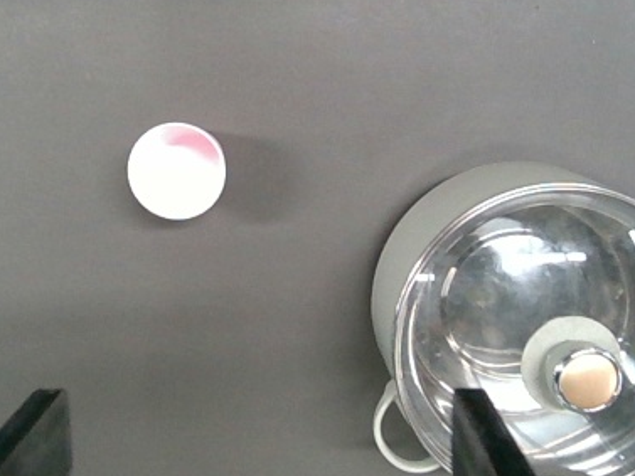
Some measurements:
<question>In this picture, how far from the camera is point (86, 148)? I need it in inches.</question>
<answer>Estimated at 22.9 inches.</answer>
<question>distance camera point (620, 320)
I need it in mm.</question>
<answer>That's 575 millimetres.</answer>
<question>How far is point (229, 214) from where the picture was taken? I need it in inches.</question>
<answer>23.6 inches.</answer>
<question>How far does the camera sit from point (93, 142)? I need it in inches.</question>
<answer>About 22.8 inches.</answer>
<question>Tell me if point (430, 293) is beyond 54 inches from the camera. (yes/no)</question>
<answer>no</answer>
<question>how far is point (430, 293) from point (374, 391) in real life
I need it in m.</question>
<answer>Looks like 0.131 metres.</answer>
